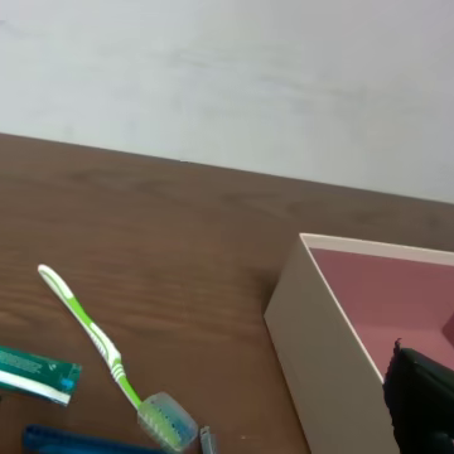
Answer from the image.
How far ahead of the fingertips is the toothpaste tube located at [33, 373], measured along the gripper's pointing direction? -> About 121 mm
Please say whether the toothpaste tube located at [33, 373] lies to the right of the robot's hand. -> No
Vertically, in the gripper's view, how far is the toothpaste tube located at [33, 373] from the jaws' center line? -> Down: 125 mm
